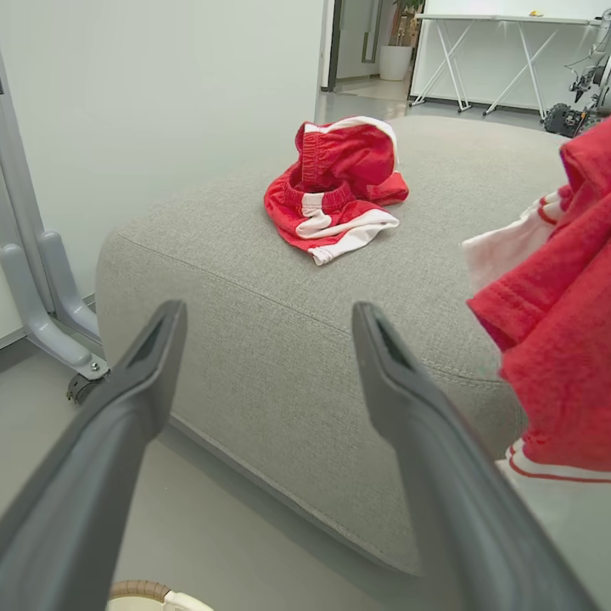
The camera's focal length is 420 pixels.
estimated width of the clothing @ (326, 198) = 14.4 centimetres
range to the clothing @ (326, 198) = 44.2 centimetres
